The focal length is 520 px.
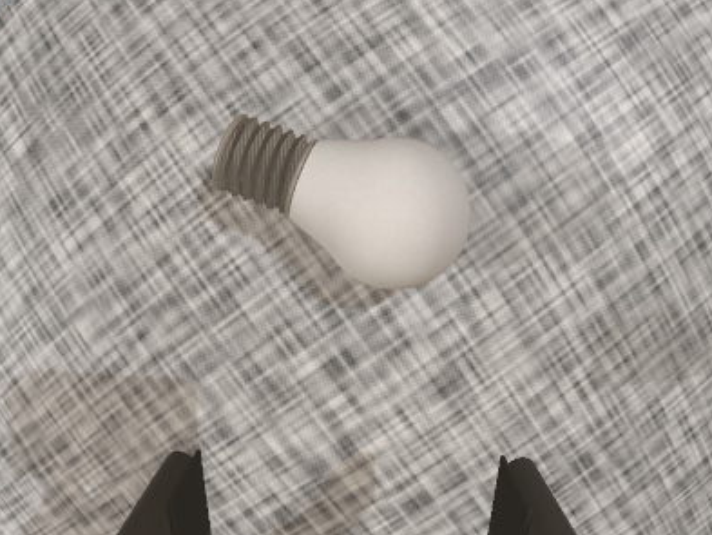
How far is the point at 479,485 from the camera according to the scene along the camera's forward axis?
187 mm

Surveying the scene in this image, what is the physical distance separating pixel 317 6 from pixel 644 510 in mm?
246

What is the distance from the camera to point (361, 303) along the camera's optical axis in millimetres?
182

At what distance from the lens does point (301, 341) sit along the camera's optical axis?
0.184 meters

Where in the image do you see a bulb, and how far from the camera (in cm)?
(354,198), 13.7 cm

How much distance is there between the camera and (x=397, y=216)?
0.134 meters

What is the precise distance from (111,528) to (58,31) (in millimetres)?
214

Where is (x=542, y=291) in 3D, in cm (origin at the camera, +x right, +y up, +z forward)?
(6.8, -0.8, 18.0)

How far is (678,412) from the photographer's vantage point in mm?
183

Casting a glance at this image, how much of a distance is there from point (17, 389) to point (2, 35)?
15.6 centimetres

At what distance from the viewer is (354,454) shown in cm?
18.7

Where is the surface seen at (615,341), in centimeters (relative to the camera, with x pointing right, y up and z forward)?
(9.9, -2.8, 18.1)

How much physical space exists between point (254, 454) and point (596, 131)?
178 millimetres

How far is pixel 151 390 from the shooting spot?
0.187 meters

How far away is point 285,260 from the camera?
0.182m
